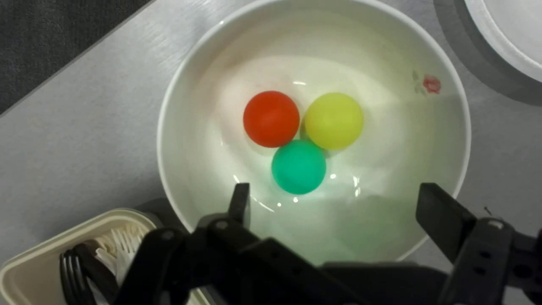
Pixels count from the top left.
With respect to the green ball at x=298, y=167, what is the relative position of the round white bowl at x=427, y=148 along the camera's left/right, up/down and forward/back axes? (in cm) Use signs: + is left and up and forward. (-8.1, 1.3, -1.8)
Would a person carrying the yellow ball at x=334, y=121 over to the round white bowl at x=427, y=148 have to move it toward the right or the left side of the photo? right
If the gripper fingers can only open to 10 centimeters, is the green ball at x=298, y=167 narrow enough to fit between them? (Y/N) Y
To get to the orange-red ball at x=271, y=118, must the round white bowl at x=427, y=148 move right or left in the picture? left
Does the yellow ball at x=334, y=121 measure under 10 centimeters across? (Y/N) Y
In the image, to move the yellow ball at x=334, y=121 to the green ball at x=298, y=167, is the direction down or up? down
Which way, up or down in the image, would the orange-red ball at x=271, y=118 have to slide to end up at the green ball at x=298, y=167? down
